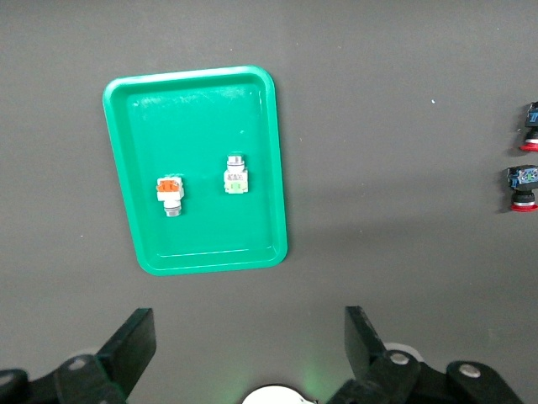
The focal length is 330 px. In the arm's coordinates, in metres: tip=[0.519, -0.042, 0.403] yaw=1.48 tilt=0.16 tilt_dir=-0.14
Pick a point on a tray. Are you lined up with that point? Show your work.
Tray: at (192, 109)
Where the gripper would land: (267, 183)
Gap right in the image: about -0.117 m
Gap up in the image: about 0.123 m
Image right, in the arm's axes = (cos(yaw), sin(yaw)) = (cos(1.48), sin(1.48)) = (0.091, 0.996)
Image up, in the arm's axes = (-sin(yaw), cos(yaw)) = (-0.996, 0.091)
Move = gap right * image right + gap up * image up = -0.117 * (0.091, 0.996) + 0.123 * (-0.996, 0.091) = (-0.133, -0.105) m
Goal = tip + move = (0.519, -0.042) + (-0.133, -0.105) = (0.386, -0.147) m
Length of the move = sqrt((-0.133)^2 + (-0.105)^2) = 0.169 m
Lined up (within 0.02 m)? 0.169 >= 0.02, so no
